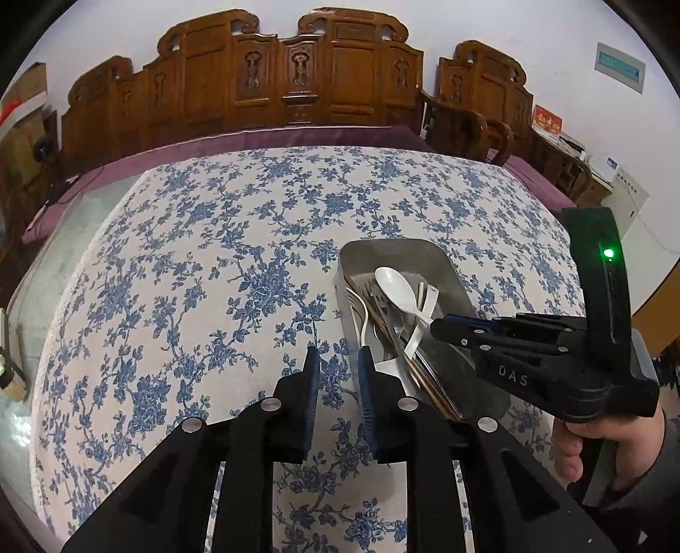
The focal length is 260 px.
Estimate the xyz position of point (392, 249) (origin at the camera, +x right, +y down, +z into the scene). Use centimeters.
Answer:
(6.0, -4.6, 29.0)

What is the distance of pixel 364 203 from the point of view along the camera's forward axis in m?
0.421

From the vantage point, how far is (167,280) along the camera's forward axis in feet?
0.949

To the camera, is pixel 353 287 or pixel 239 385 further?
pixel 353 287

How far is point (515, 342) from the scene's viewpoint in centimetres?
13.3

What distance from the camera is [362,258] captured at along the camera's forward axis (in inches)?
11.48

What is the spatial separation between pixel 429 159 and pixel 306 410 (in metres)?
0.678

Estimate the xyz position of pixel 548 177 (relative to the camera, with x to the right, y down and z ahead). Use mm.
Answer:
(1209, -649, 1051)

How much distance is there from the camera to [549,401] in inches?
3.43

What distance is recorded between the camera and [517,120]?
3.493ft

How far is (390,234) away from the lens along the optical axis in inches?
14.67

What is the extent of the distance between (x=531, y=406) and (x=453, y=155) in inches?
36.20

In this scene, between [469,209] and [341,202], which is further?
[469,209]

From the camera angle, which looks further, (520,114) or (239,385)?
(520,114)

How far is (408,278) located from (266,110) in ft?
3.686

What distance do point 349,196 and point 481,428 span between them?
0.422m

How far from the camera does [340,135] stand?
3.106 ft

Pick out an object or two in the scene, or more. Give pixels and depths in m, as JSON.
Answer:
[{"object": "blue-flowered cloth", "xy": [191, 277], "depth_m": 0.296}]
